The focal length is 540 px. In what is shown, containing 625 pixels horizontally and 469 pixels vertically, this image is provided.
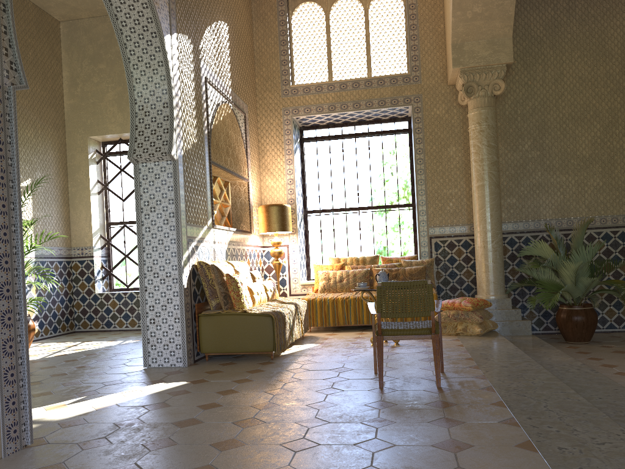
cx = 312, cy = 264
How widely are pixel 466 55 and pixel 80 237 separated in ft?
33.3

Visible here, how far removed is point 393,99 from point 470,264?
418cm

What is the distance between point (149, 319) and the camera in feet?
26.8

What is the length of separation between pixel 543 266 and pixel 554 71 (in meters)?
4.36

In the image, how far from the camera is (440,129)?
12320mm

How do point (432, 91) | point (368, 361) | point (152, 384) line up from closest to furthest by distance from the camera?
point (152, 384) → point (368, 361) → point (432, 91)

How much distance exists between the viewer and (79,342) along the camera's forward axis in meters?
11.7

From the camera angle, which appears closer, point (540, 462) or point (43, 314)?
point (540, 462)

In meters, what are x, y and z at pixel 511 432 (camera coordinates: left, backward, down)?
(-1.61, -4.39, 1.36)

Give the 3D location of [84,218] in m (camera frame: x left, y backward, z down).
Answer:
(5.82, -13.79, -1.17)

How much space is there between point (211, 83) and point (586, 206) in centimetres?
833

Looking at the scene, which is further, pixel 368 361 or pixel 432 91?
pixel 432 91

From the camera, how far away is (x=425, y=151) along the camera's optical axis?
1238 cm

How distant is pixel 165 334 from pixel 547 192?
8.75 meters

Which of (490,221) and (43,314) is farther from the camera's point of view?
(43,314)

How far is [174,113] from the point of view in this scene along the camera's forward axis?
8049 mm

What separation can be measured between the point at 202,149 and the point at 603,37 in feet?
29.8

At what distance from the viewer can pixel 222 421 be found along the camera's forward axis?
16.8 ft

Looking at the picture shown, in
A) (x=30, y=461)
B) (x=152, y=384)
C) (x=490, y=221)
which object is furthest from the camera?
(x=490, y=221)

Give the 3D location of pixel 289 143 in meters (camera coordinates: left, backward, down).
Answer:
(0.55, -12.90, -2.88)

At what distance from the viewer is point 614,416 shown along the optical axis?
5.29 metres

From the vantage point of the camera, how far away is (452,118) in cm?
1228

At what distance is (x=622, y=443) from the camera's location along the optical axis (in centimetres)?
403
